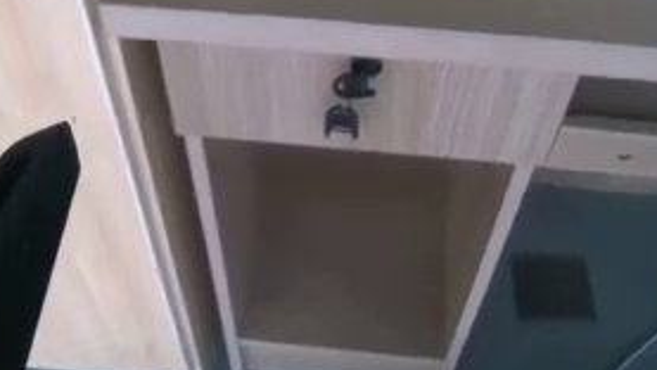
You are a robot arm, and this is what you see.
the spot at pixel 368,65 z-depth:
0.540 m
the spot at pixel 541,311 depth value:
1.161 m
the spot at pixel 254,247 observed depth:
1.024 m
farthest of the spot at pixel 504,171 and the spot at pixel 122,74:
The spot at pixel 504,171
